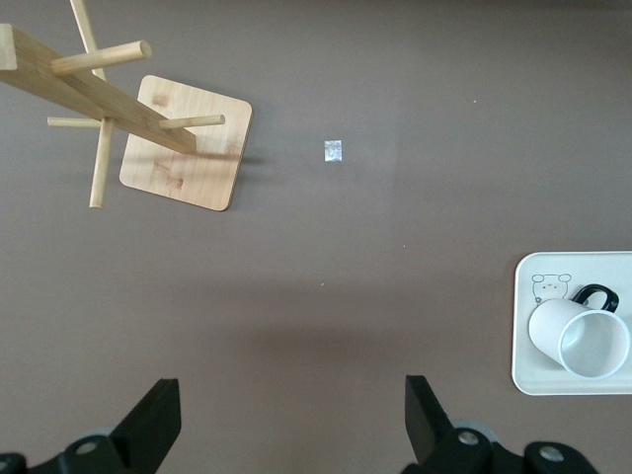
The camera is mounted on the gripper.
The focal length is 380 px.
### Camera distance of pixel (x=359, y=284) in m? Reply in plain English.
The camera sees pixel (x=359, y=284) at a depth of 0.568 m.

### What's the camera's distance to pixel (x=66, y=238) in m? Reply in plain English.
Relative to the camera, pixel (x=66, y=238) sits at a depth of 0.558 m.

### Find the distance between pixel (x=530, y=403) and the camera. Answer in m. Reply in plain English.
The photo places pixel (x=530, y=403) at a depth of 0.585 m.

### Report the depth value at pixel (x=127, y=134). Answer in m. Reply in plain English.
From the lens, pixel (x=127, y=134) is about 0.547 m away.

### Please compute the straight-line distance between pixel (x=66, y=238) and pixel (x=519, y=427). Answer in m. Reply in plain English.
The segment joining pixel (x=66, y=238) and pixel (x=519, y=427) has a length of 0.743 m.

### Work out how far pixel (x=556, y=268) is from pixel (x=359, y=284). Answer in m. Reply in plain English.
Pixel (x=359, y=284) lies at a distance from pixel (x=556, y=268) of about 0.295 m.

### Estimate the real-world distance between pixel (x=566, y=320) and pixel (x=127, y=134). Answer in m. Reply in plain English.
The direct distance between pixel (x=566, y=320) and pixel (x=127, y=134) works out to 0.654 m.

